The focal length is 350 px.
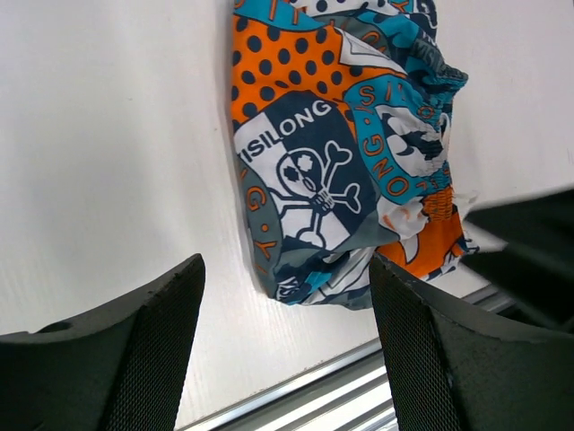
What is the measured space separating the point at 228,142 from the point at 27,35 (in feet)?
0.508

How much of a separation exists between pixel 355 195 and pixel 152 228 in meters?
0.176

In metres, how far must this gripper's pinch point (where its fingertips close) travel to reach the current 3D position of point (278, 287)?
0.148

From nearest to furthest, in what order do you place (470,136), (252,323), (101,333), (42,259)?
1. (101,333)
2. (42,259)
3. (252,323)
4. (470,136)

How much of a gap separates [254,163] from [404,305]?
0.205 metres

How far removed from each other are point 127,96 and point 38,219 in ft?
0.360

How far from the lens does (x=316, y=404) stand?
0.336 meters

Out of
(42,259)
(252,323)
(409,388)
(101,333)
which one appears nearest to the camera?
(101,333)

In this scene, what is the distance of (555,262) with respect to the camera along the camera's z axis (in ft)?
0.664

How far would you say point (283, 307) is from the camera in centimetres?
32.1

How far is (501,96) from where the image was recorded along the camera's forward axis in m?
0.461

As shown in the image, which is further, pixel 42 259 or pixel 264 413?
pixel 264 413

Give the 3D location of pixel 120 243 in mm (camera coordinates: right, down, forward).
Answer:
(-130, 20, 262)

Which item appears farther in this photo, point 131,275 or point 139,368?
point 131,275

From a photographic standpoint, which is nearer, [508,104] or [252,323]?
[252,323]

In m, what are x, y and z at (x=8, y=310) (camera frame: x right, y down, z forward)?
(-0.192, 0.063, 0.232)

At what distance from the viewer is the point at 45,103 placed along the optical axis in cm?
24.2

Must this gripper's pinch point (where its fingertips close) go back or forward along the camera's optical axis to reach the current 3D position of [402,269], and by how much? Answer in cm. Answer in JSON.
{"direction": "back", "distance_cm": 2.8}

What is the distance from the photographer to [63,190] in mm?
246

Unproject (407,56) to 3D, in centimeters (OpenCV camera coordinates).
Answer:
(11.7, -16.4, 35.5)

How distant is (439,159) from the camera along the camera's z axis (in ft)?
1.177

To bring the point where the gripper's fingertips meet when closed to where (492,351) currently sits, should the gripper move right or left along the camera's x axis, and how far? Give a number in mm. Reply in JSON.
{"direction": "right", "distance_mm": 35}

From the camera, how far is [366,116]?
311 millimetres

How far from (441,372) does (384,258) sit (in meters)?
0.061

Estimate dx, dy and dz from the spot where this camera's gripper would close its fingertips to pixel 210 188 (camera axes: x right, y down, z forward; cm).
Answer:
(-6.7, -4.2, 14.3)

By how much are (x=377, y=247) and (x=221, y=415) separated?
8.15 inches

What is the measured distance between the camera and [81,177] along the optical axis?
0.251m
